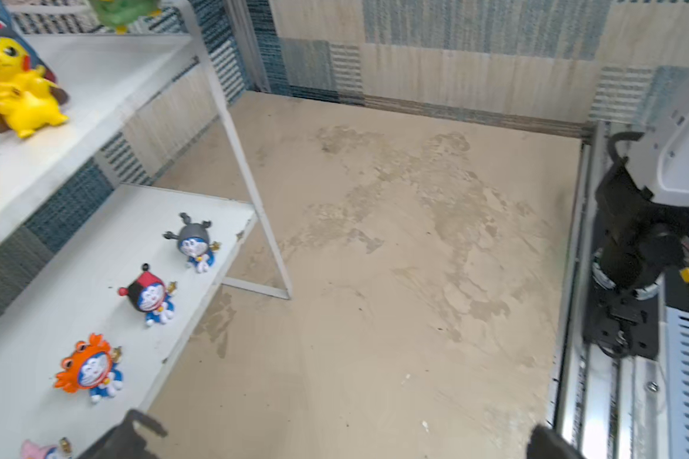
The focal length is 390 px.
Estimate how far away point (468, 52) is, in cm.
70.8
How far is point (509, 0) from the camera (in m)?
0.621
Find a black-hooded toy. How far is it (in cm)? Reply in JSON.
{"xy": [149, 293], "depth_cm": 32.5}
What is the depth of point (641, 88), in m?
0.620
